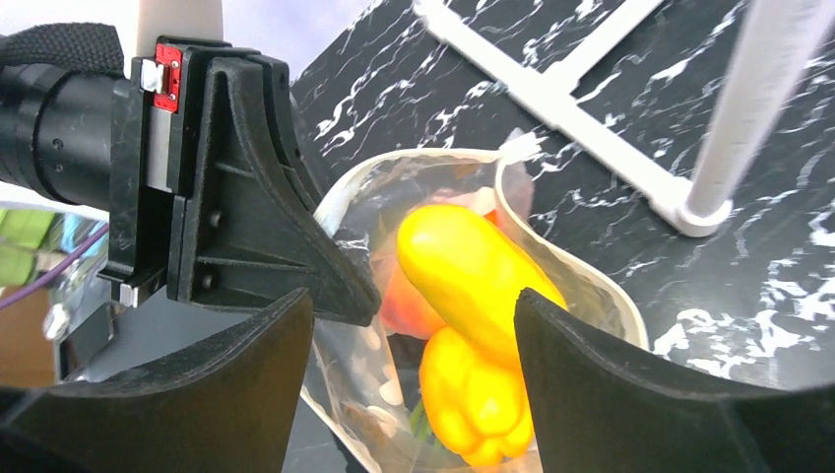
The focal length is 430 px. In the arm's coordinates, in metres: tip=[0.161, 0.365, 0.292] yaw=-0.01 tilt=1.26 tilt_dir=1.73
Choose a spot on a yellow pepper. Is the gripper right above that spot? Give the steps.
Yellow pepper: pixel (468, 268)
Where the gripper would land: (471, 319)
Gap right in the picture ≈ 0.005 m
Gap up in the picture ≈ 0.020 m
Picture right, in the arm's axes = (cos(yaw), sin(yaw)) = (cos(-0.01), sin(-0.01)) = (1.000, -0.010)
Picture up, in the arm's axes = (-sin(yaw), cos(yaw)) = (0.010, 1.000)
Move = gap right * picture right + gap up * picture up = 0.005 * (1.000, -0.010) + 0.020 * (0.010, 1.000) = (0.005, 0.020) m
Target = tip + move = (0.161, 0.365) + (0.005, 0.020) = (0.166, 0.385) m
Distance to move = sqrt(0.005^2 + 0.020^2) = 0.021 m
Lined up (within 0.02 m)? 0.021 >= 0.02, so no
